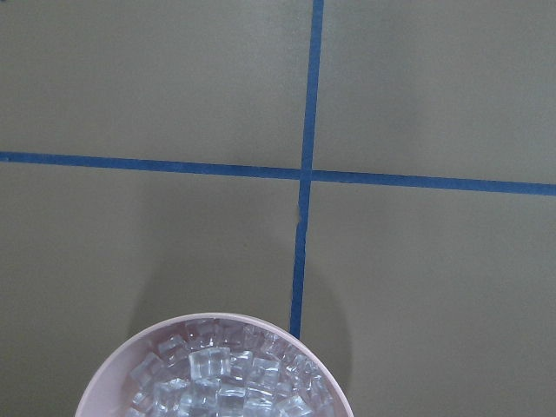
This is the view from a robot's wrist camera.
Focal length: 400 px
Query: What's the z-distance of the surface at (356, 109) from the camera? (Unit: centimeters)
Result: Roughly 37.2 centimeters.
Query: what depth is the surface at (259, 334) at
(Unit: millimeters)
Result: I'd estimate 317 millimeters.
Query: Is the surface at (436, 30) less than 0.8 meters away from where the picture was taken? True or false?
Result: true
